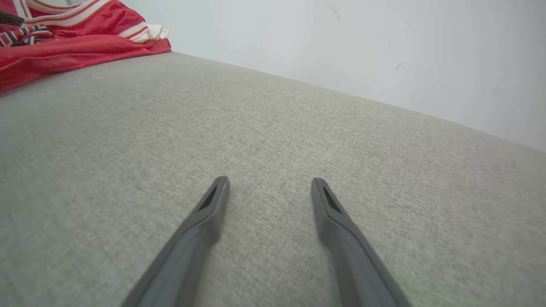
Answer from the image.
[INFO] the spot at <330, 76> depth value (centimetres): 51.1
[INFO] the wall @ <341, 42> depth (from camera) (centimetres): 45.8
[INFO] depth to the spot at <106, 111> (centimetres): 15.5
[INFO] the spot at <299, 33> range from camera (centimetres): 49.1
